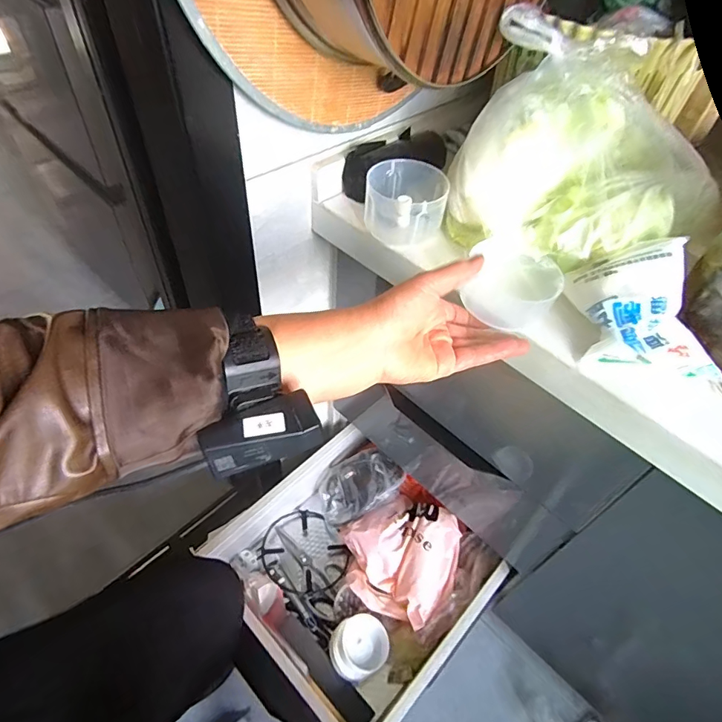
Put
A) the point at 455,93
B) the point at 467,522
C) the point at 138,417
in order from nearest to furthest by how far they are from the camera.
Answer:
the point at 138,417
the point at 455,93
the point at 467,522

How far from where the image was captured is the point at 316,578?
0.861 metres

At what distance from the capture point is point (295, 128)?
47.9cm

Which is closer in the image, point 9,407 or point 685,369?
point 9,407

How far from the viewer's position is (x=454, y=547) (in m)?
0.823

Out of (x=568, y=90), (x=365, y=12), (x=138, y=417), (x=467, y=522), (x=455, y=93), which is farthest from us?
(x=467, y=522)

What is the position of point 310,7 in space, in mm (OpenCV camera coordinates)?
(-42, -293, 386)

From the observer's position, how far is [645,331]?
15.79 inches

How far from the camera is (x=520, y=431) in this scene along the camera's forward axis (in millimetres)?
1002

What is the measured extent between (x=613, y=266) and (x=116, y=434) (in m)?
0.414

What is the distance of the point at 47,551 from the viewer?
0.989m

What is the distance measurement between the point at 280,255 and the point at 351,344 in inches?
11.27

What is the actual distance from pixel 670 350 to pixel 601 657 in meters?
0.839

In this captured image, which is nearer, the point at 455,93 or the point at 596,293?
the point at 596,293

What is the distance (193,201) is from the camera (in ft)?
1.612

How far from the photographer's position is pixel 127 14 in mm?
407

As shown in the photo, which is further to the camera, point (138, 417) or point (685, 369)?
point (685, 369)

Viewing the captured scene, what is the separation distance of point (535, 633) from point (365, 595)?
1.529 ft

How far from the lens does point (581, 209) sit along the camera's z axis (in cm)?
44.6

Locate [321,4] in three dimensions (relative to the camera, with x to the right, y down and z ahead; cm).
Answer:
(-3.3, -29.7, 38.7)

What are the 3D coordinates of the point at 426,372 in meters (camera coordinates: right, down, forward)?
(0.052, 0.009, 0.376)

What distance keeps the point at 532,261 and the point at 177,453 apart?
37.0cm

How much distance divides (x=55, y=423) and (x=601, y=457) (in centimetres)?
91.7
